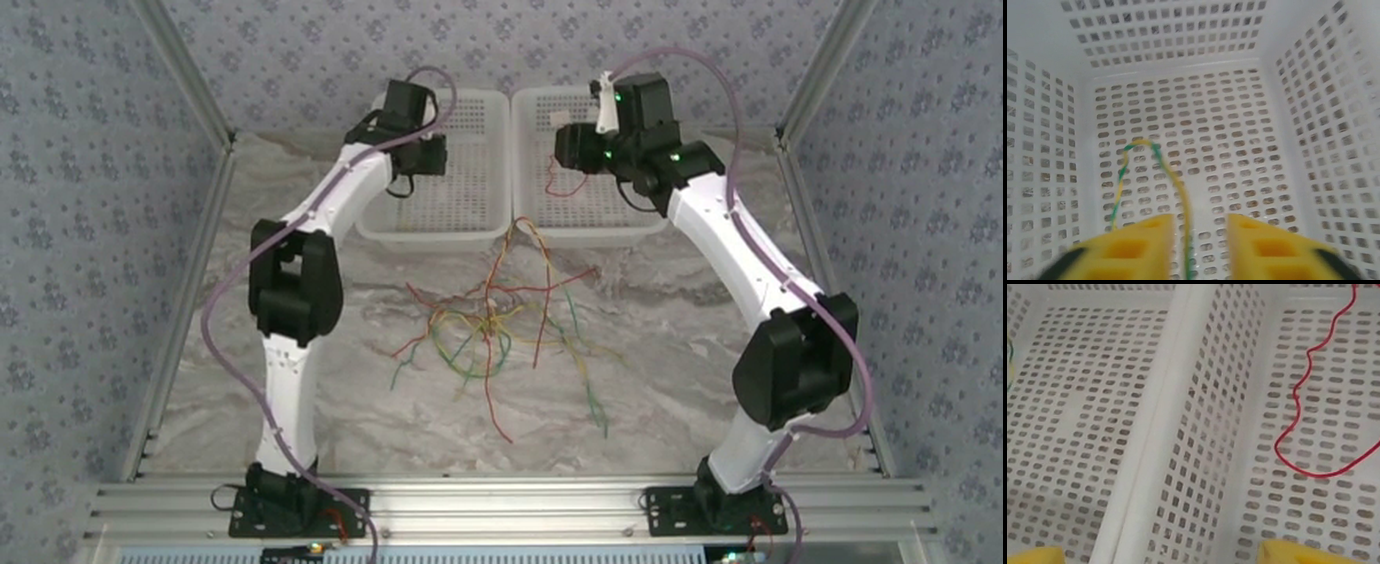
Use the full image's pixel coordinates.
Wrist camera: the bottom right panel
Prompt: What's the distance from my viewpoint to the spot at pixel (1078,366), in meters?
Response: About 0.452 meters.

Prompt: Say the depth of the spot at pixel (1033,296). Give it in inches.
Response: About 19.4 inches.

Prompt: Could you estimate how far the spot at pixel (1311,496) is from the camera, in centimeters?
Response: About 34.5 centimeters.

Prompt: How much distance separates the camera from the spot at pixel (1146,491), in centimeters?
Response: About 27.6 centimeters.

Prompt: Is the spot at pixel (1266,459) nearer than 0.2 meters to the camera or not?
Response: No.

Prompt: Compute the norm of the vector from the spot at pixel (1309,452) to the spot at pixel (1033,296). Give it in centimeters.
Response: About 34.8 centimeters.

